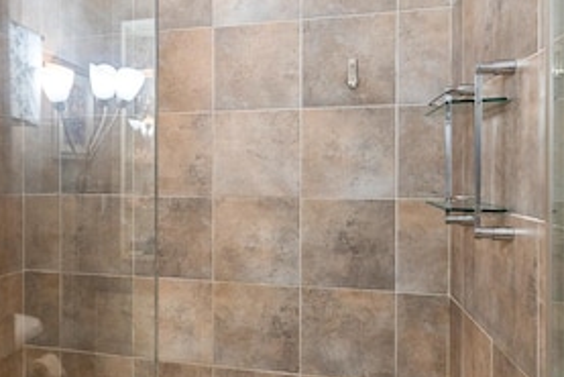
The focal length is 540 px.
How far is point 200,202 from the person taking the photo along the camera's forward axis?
7.57 ft

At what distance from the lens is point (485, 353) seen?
173cm

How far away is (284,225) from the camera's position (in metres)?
2.29

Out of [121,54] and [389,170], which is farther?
[389,170]

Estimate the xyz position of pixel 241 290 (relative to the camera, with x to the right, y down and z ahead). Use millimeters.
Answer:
(-191, 420, 2310)

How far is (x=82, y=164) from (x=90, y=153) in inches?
1.4

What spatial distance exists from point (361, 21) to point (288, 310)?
1.20 meters

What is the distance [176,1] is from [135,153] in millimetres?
1083

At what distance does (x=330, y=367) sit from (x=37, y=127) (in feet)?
4.96

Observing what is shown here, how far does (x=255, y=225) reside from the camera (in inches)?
90.4

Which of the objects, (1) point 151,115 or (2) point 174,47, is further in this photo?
(2) point 174,47

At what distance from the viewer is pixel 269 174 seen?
7.49 feet

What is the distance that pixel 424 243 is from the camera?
88.9 inches

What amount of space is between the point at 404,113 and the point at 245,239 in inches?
31.5

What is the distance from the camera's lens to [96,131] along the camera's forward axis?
4.64 ft

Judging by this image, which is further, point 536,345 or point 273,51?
point 273,51

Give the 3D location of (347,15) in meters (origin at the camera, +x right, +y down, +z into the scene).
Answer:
(0.24, -0.69, 2.23)

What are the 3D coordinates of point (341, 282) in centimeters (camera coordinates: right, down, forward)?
(20, 36, 228)

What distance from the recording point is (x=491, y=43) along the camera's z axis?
1660 mm

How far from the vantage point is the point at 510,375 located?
4.98 ft

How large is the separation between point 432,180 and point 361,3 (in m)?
0.74
